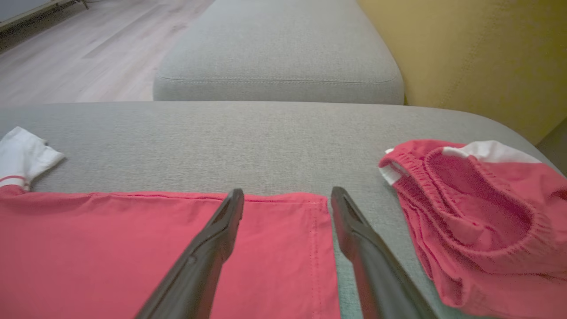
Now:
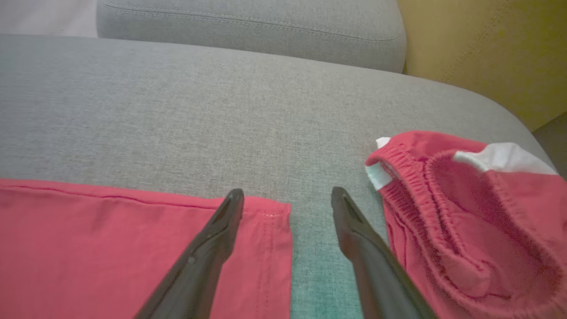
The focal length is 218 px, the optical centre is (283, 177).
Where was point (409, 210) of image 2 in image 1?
[418, 195]
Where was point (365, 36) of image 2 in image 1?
[366, 80]
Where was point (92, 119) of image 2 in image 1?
[176, 152]
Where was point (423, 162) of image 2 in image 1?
[422, 159]
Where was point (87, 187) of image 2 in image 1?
[181, 195]
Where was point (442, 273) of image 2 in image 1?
[450, 237]
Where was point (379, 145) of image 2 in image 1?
[387, 153]
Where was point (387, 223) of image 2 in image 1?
[403, 209]
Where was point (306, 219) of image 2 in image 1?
hidden
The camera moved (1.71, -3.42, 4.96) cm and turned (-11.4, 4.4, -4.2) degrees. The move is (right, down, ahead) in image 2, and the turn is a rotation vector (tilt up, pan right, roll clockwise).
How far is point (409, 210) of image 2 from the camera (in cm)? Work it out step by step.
In image 1: (418, 195)
Lens distortion: small
With the camera's turn undone = (418, 195) rotated by (11.4, -4.4, 4.2) degrees = (396, 161)
Disparity in y = 161 - 210 = -49 px
Pixels from centre = 161 - 177 = -16 px
Depth = (focal length * move down - pixels from centre * move ahead) / disparity = (218 * (-3.42) - (-16) * 4.96) / (-49) = (-745.56 - (-79.36)) / (-49) = -666.2 / (-49) = 13.6 cm
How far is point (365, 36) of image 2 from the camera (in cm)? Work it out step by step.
In image 1: (366, 80)
Lens distortion: small
With the camera's turn undone = (366, 80) rotated by (11.4, -4.4, 4.2) degrees = (365, 33)
Disparity in y = 33 - 36 = -3 px, too small to triangulate
Depth by eye: about 34.6 cm
